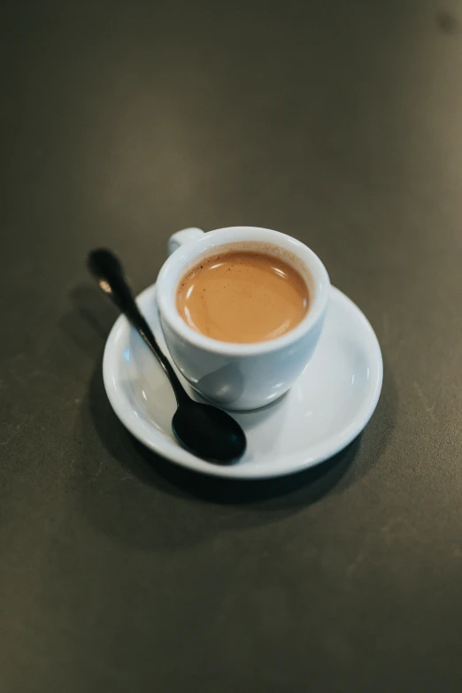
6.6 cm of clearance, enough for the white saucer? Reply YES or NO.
NO.
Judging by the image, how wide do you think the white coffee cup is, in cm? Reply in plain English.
7.1 cm wide.
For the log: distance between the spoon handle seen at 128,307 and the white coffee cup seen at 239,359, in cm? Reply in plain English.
They're about 6.0 cm apart.
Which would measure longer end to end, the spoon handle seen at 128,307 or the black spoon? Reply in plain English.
The black spoon is physically larger.
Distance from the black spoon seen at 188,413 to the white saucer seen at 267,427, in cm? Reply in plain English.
Straight line: 3.4 cm.
